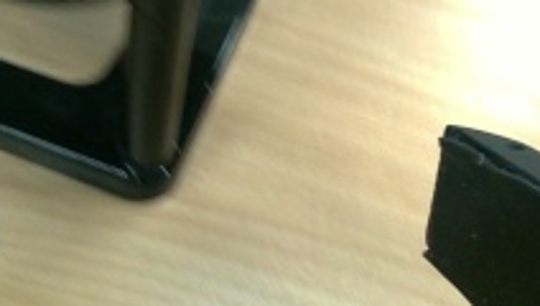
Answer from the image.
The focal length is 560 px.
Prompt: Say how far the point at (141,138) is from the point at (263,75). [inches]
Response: 3.0 inches

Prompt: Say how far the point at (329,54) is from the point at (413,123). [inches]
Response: 1.7 inches

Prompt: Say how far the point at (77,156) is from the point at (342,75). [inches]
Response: 4.5 inches

